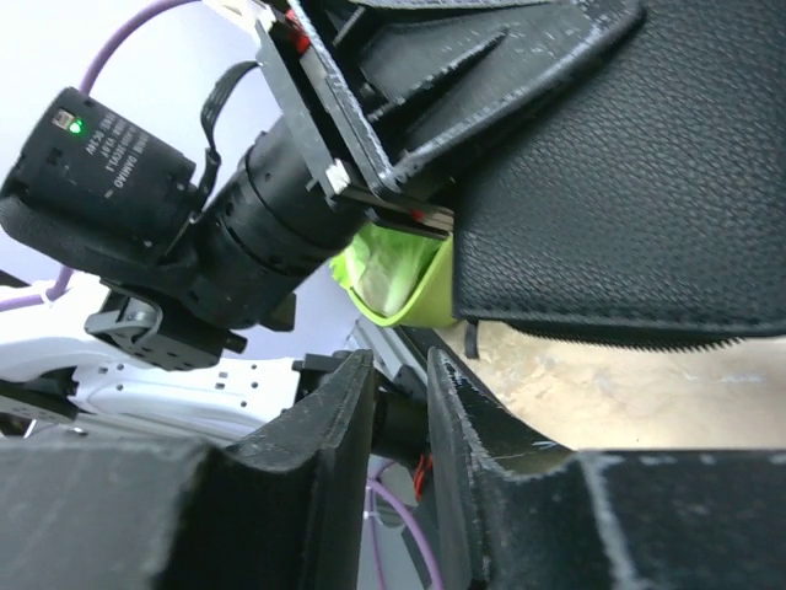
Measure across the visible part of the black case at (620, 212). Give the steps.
Real span ~ 8.0 cm
Endpoints: (620, 49), (620, 339)
Span in pixels = 339 - 49 = 290 px
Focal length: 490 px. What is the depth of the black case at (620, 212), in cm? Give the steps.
Depth = focal length * real span / span in pixels = 490 * 8.0 / 290 = 13.5 cm
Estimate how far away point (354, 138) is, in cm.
15.4
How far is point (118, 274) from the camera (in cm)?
21.3
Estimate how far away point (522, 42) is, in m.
0.140
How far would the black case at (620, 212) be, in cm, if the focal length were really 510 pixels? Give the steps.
Depth = focal length * real span / span in pixels = 510 * 8.0 / 290 = 14.1 cm
